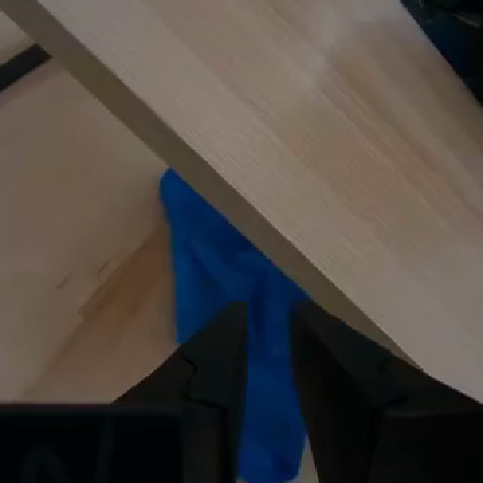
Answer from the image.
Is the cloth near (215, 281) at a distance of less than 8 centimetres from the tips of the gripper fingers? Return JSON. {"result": false}
